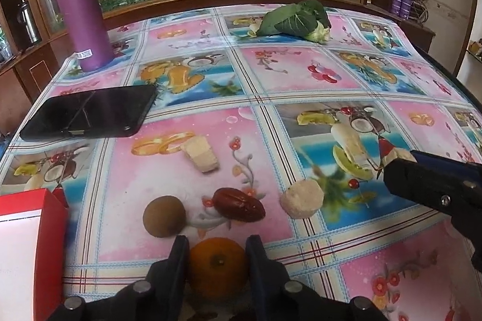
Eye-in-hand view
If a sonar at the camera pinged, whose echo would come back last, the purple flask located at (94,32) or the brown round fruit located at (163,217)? the purple flask
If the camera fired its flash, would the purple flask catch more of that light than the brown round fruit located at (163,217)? no
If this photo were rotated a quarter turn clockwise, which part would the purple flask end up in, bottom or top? top
